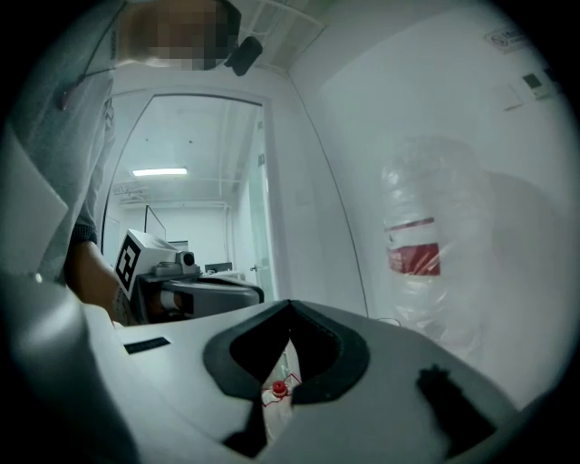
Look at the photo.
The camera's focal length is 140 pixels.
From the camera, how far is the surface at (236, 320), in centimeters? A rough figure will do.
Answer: About 7 cm.
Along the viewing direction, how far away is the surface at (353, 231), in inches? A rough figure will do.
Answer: About 23 in.
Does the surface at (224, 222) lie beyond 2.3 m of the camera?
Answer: Yes.
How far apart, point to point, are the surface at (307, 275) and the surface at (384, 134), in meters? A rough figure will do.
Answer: About 0.75 m.
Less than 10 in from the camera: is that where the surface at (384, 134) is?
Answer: No.
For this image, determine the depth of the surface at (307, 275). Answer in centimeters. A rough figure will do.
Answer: About 72 cm.
